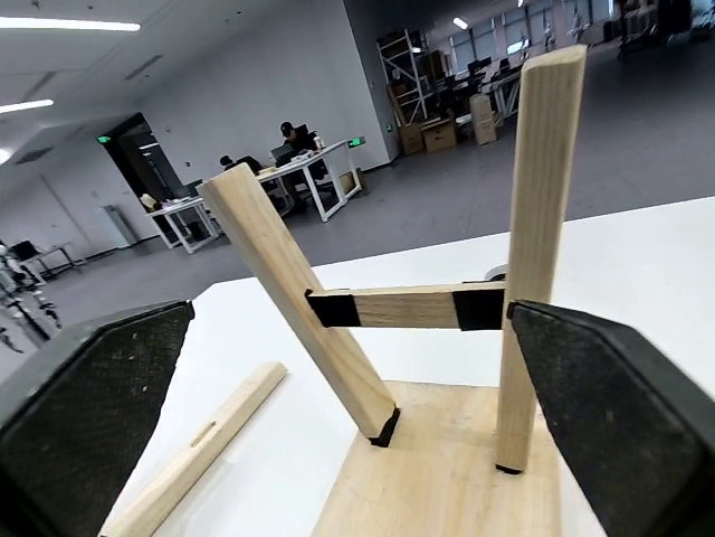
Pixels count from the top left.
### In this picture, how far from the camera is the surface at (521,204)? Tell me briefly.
The depth is 134 mm.

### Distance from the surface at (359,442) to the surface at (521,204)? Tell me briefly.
About 205 mm.

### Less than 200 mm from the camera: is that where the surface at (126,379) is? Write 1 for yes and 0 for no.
1

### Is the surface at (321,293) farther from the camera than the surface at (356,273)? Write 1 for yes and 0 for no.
0

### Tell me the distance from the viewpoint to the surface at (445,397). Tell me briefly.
267 mm from the camera.

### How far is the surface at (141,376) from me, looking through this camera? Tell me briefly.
76 mm, roughly.

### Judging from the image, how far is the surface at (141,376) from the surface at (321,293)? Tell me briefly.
They're about 157 mm apart.

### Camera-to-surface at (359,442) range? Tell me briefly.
Maybe 260 mm.

